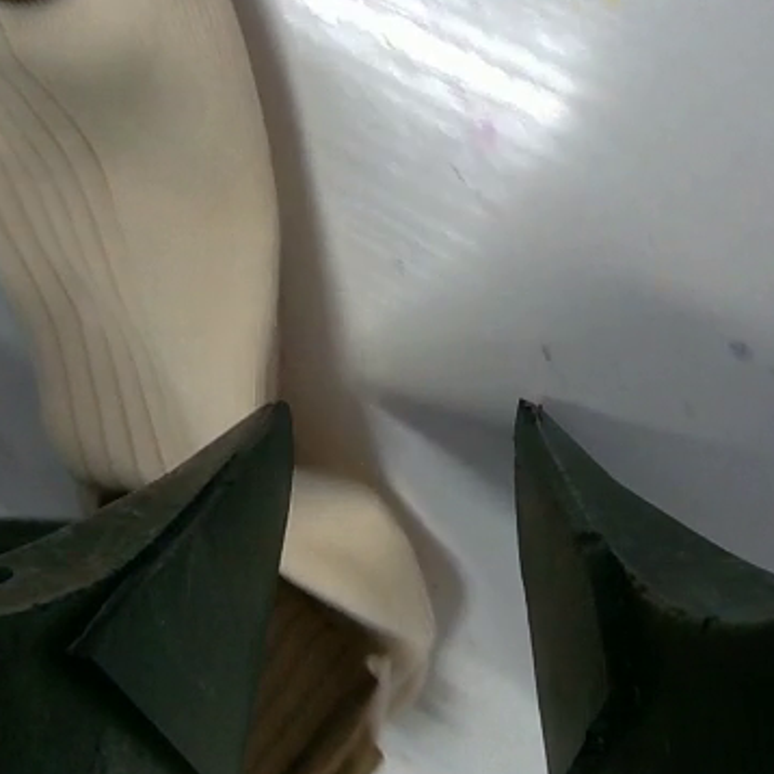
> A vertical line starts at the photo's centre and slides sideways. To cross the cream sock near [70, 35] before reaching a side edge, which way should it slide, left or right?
left
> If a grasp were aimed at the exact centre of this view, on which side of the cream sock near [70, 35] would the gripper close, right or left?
right
